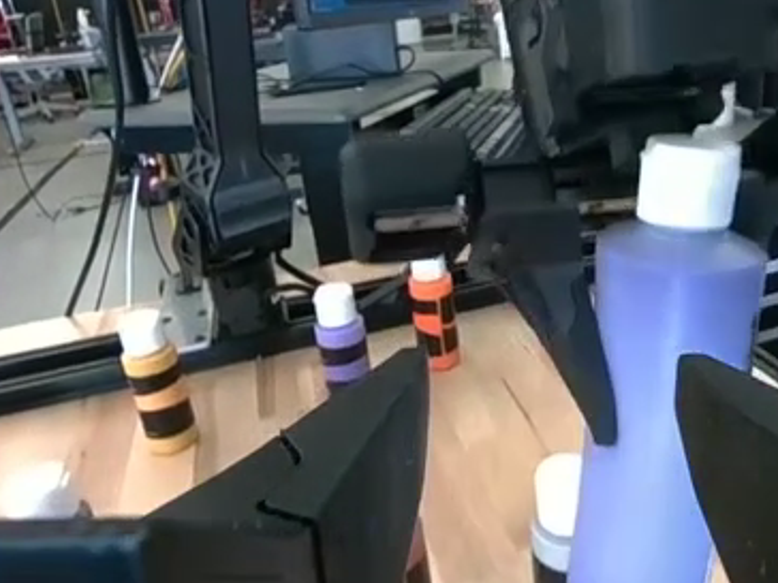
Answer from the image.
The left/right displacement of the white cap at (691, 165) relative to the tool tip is 44 millimetres right.
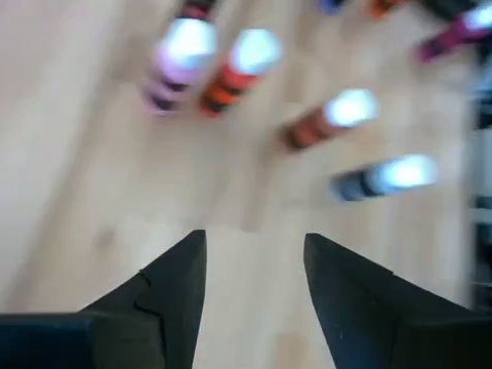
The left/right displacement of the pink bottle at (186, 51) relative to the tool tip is 37 millimetres left.
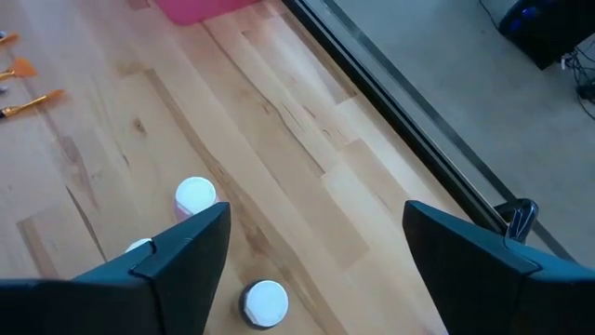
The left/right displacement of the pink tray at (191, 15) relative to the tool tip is 152 millimetres left.
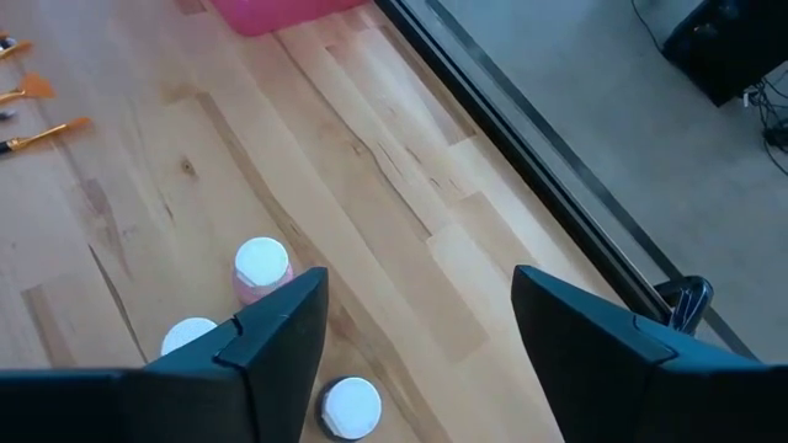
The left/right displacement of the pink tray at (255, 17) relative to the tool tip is 149 millimetres left.
